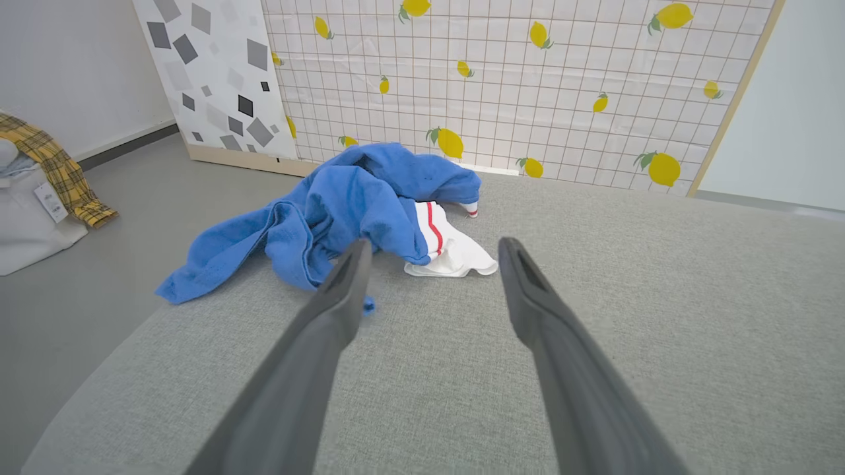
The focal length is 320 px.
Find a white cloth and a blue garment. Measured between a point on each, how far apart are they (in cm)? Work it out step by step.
White cloth: at (459, 256), depth ≈ 28.9 cm
Blue garment: at (347, 203), depth ≈ 30.2 cm
Gap in the image plane ≈ 11.4 cm
Depth gap = 30.2 - 28.9 = 1.3 cm
Distance = √(gap in the image plane² + depth gap²) = √(11.4² + 1.3²) = 11.5 cm
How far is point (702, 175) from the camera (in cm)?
82.4
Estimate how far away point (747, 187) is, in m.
0.970
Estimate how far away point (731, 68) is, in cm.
69.0
